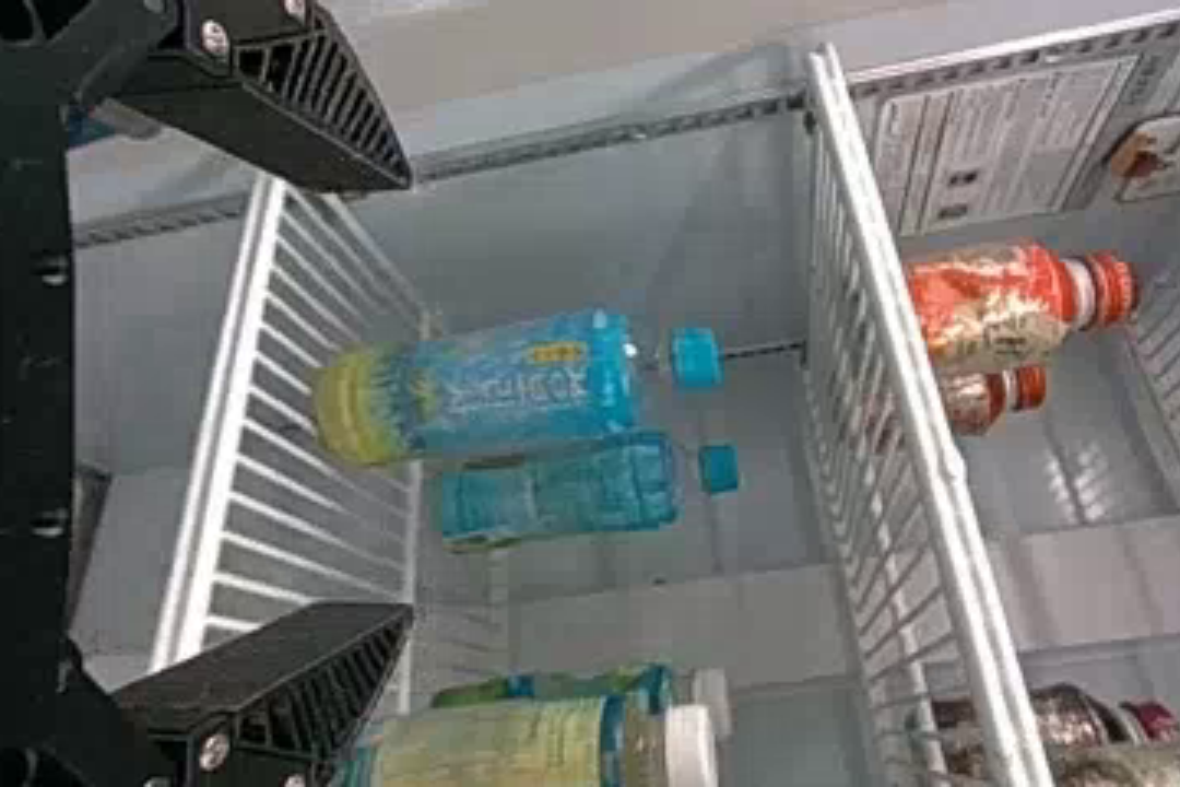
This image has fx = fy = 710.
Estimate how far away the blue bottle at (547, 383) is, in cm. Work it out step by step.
True size ≈ 20.6 cm
Edges: (318, 422), (718, 354)
Apparent size = sqrt((718 - 318)^2 + (422 - 354)^2) = 406 px
Depth = focal length * true size / apparent size = 710 * 20.6 / 406 = 36.0 cm
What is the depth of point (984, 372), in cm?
35.8
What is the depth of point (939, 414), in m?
0.251
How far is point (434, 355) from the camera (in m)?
0.362
